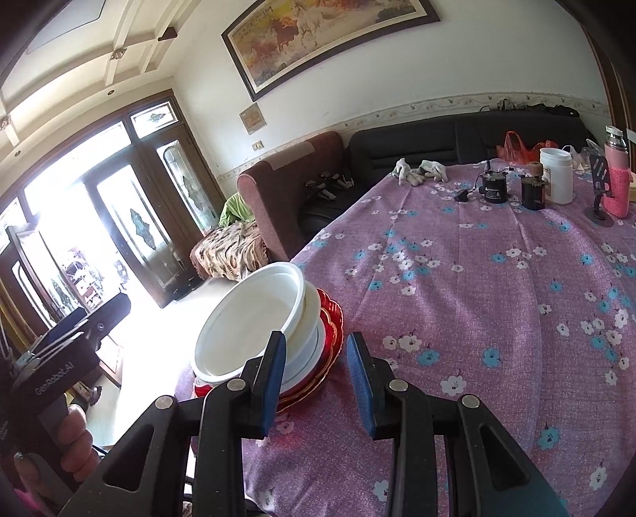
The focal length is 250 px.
The camera depth at pixel <489, 201> is 0.41 metres.
The real-world distance between pixel <148, 106> and pixel <365, 177> is approximately 3.07 metres.
In this photo, of pixel <148, 106> and pixel <365, 177>, the one closer to the camera is pixel <365, 177>.
